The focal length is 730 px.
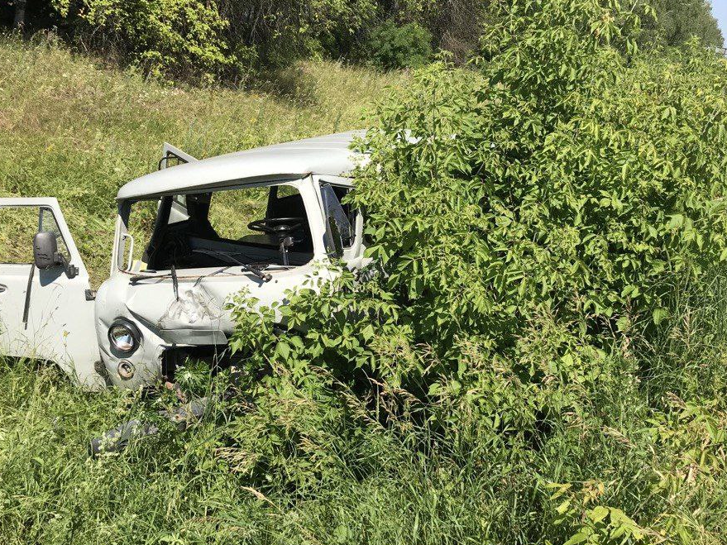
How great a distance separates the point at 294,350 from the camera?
4231 mm

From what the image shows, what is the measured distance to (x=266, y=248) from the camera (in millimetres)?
5311

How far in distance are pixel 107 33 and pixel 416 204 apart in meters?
12.6

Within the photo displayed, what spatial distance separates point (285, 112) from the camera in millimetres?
15223

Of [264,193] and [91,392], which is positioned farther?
[264,193]

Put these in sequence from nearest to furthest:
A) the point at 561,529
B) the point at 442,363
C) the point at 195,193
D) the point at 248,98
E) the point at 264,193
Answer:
the point at 561,529 → the point at 442,363 → the point at 195,193 → the point at 264,193 → the point at 248,98

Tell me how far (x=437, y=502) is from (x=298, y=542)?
2.35 feet

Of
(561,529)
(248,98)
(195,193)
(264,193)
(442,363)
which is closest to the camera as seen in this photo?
(561,529)

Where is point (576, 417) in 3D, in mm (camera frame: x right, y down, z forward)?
(1062, 719, 3655)

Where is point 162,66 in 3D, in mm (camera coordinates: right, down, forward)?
(-3990, -4092, 14487)

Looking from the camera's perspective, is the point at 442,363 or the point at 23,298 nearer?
the point at 442,363

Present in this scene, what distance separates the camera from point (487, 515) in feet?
11.3

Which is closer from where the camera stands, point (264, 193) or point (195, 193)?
point (195, 193)

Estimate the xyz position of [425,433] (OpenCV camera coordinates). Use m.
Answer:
(0.35, 0.91, 4.15)

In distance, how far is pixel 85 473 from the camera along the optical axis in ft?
14.5

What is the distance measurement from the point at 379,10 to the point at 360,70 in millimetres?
4810

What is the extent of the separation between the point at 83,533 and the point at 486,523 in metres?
2.20

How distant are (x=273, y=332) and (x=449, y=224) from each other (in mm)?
1261

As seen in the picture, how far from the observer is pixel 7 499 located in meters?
4.27

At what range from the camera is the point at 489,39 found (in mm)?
5172

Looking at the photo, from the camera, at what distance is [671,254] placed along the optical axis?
430 cm

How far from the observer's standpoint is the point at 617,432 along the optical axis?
3.31 metres

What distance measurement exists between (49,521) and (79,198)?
5.61m
